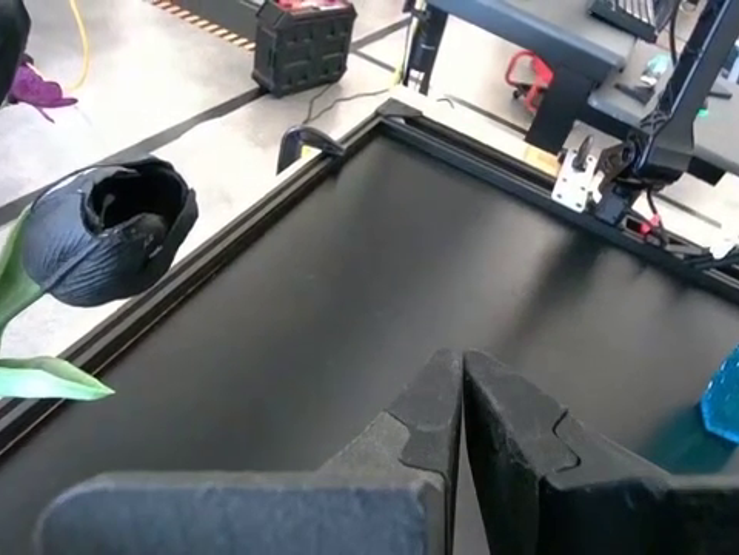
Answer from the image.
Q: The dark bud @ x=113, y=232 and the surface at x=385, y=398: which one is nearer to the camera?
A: the dark bud @ x=113, y=232
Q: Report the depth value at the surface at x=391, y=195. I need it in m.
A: 0.651 metres
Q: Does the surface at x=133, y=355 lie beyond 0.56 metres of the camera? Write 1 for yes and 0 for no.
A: 0
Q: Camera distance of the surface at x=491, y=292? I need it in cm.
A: 56.2 centimetres
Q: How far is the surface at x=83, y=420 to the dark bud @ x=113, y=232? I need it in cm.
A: 31.5 centimetres
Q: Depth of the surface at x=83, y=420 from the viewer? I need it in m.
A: 0.375 metres
